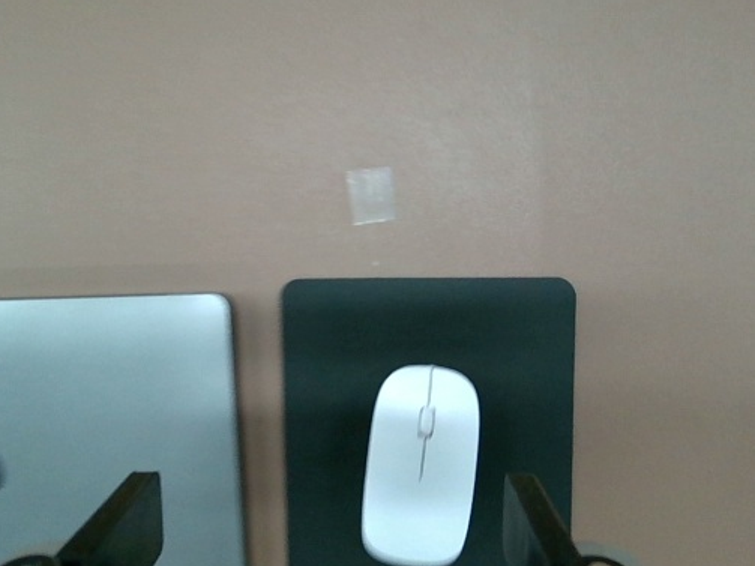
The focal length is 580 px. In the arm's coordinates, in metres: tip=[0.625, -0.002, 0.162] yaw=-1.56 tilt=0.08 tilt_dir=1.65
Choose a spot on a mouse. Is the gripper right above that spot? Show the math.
Mouse: pixel (424, 427)
Going straight down, the gripper lands at: (375, 352)
Gap right in the picture ≈ 0.027 m
Gap up in the picture ≈ -0.038 m
Picture right, in the arm's axes = (cos(yaw), sin(yaw)) = (cos(-1.56), sin(-1.56)) = (0.011, -1.000)
Picture up, in the arm's axes = (-sin(yaw), cos(yaw)) = (1.000, 0.011)
Move = gap right · picture right + gap up · picture up = 0.027 · (0.011, -1.000) + (-0.038) · (1.000, 0.011) = (-0.038, -0.027) m
Goal = tip + move = (0.625, -0.002) + (-0.038, -0.027) = (0.587, -0.029) m
Length of the move = √((-0.038)² + (-0.027)²) = 0.047 m
Lined up (within 0.02 m)? 0.047 ≥ 0.02, so no
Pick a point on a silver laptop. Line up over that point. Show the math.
Silver laptop: pixel (27, 404)
Going straight down, the gripper lands at: (375, 352)
Gap right in the picture ≈ -0.198 m
Gap up in the picture ≈ -0.029 m
Picture right, in the arm's axes = (cos(yaw), sin(yaw)) = (cos(-1.56), sin(-1.56)) = (0.011, -1.000)
Picture up, in the arm's axes = (-sin(yaw), cos(yaw)) = (1.000, 0.011)
Move = gap right · picture right + gap up · picture up = -0.198 · (0.011, -1.000) + (-0.029) · (1.000, 0.011) = (-0.031, 0.198) m
Goal = tip + move = (0.625, -0.002) + (-0.031, 0.198) = (0.594, 0.196) m
Length of the move = √((-0.031)² + 0.198²) = 0.200 m
Lined up before moving (within 0.02 m)? 0.200 ≥ 0.02, so no
